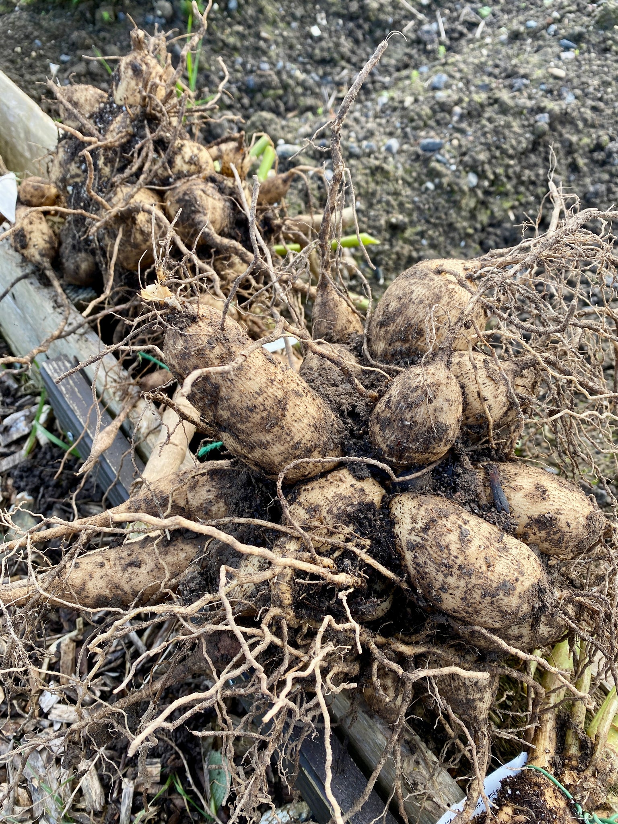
**Question:** What depth does the camera see the single elongated tuber at (251, 396) at?
A) 0.39 m
B) 0.26 m
**Answer:** A

**Question:** What depth does the camera see the tan tuber at (417, 416) at?
A) 1.52 m
B) 0.61 m
C) 0.39 m
D) 0.96 m
**Answer:** C

**Question:** What depth does the camera see the green stem stub at (334, 244) at?
A) 0.62 m
B) 1.04 m
**Answer:** A

**Question:** How wide do my fingers need to spread to hold the tan tuber at (417, 416)?
A) 0.03 m
B) 0.06 m
**Answer:** B

**Question:** Can you estimate how far the single elongated tuber at (251, 396) is from the tan tuber at (417, 416)?
A) 0.09 m
B) 0.17 m
C) 0.32 m
D) 0.62 m
**Answer:** A

